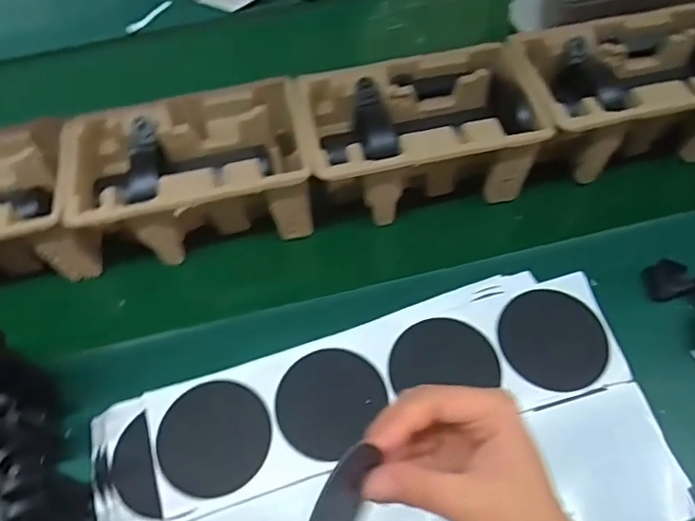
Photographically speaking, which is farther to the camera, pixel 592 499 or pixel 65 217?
pixel 65 217

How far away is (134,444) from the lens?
44.9 cm

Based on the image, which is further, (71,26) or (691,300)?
(71,26)

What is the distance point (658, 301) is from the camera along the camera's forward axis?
0.52m

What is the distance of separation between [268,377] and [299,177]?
181 mm

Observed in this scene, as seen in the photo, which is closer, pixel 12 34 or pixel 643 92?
pixel 643 92

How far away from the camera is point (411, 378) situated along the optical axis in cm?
46.8

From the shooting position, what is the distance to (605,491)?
1.388ft

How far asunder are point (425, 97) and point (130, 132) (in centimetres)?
30.8

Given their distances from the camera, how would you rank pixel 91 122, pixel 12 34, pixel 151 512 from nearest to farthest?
pixel 151 512 < pixel 91 122 < pixel 12 34

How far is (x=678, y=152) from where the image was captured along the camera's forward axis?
0.61 m

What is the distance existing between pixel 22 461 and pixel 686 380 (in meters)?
0.54

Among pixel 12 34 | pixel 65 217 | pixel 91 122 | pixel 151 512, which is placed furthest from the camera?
pixel 12 34

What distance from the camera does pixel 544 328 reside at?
478mm

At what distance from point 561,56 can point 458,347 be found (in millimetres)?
334

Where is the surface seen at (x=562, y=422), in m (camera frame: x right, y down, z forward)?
(0.179, 0.135, 0.451)

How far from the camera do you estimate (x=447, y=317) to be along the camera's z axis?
1.618ft

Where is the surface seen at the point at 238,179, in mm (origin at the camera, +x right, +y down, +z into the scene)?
(-99, -74, 493)

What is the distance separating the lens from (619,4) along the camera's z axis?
0.59m

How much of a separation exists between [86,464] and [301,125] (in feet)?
1.17

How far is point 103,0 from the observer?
0.91 m

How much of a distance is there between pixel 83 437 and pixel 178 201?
0.728ft

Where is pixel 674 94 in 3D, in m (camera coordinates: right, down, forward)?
(0.310, -0.158, 0.515)
